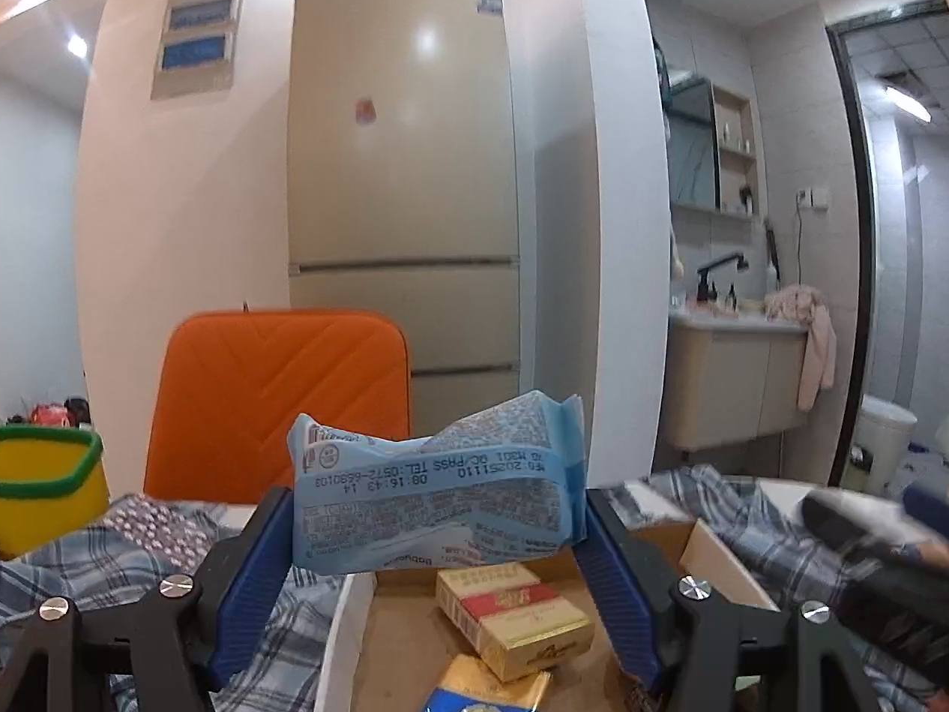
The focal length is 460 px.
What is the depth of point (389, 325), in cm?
47.6
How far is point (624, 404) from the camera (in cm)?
122.2
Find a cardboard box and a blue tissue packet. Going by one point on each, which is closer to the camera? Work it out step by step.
Cardboard box: pixel (389, 648), depth ≈ 23.4 cm
Blue tissue packet: pixel (489, 489), depth ≈ 10.0 cm
Comparison: 10.0 < 23.4
Answer: blue tissue packet
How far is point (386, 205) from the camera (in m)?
0.949
